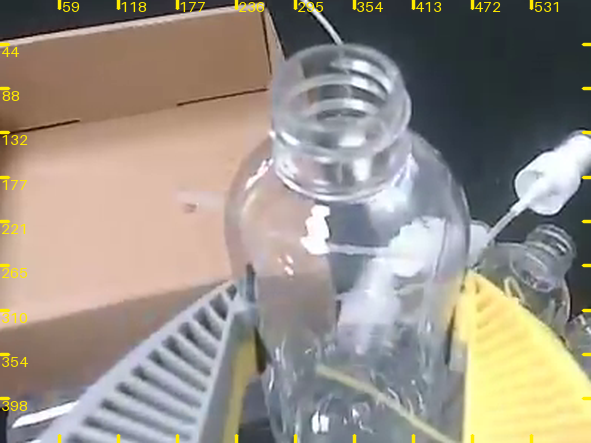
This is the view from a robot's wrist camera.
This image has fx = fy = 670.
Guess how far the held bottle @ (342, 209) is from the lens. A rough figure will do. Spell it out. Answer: one hundred two millimetres
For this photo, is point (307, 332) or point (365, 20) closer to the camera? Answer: point (307, 332)
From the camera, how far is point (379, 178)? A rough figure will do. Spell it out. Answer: ninety-nine millimetres
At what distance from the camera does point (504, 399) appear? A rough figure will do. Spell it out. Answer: ninety-seven millimetres
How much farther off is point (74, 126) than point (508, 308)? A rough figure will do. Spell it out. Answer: three hundred fifty-eight millimetres
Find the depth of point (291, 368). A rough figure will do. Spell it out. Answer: one hundred twenty-six millimetres
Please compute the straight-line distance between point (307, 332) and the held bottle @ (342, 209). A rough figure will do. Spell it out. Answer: twenty-six millimetres
